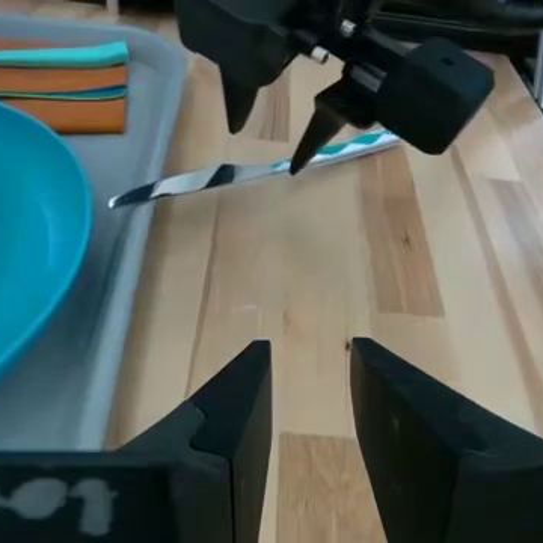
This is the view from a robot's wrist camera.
Verify: TCP axis passes within 4 cm of the tray at x=156, y=138. Yes or no?

No.

what is distance of the tray at x=156, y=138 to the camera
Use a full sentence.

The tray at x=156, y=138 has a depth from the camera of 32.3 cm.

Is the knife at x=195, y=181 located on the left relative to the gripper in this image? Yes or no?

Yes.

how far till the fingertips are even with the knife at x=195, y=181
Use a full sentence.

The approach depth from the fingertips to the knife at x=195, y=181 is about 21.1 cm.

